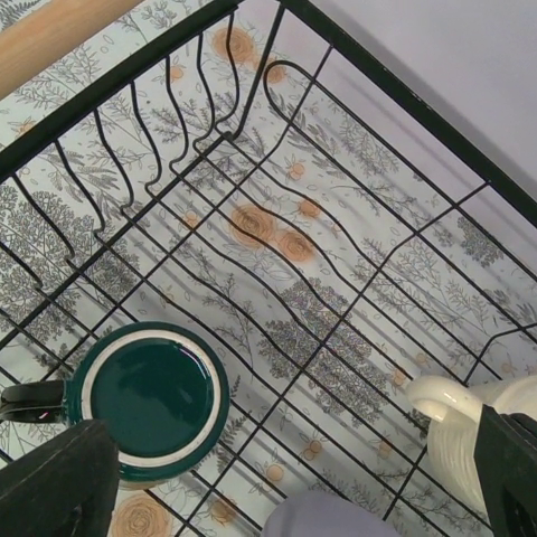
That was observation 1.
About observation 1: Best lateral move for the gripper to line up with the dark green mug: left.
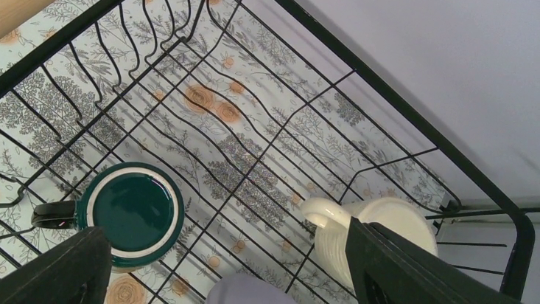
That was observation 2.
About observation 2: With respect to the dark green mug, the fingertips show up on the right side of the frame.
